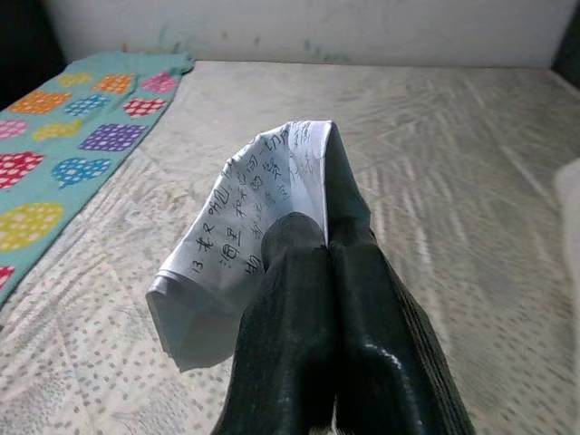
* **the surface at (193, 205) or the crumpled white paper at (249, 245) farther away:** the surface at (193, 205)
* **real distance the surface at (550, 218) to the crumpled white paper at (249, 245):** 30.2 inches
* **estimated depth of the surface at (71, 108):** 41.9 inches
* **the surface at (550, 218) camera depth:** 27.0 inches
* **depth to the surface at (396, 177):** 31.1 inches
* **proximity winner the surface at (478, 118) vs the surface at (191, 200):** the surface at (191, 200)
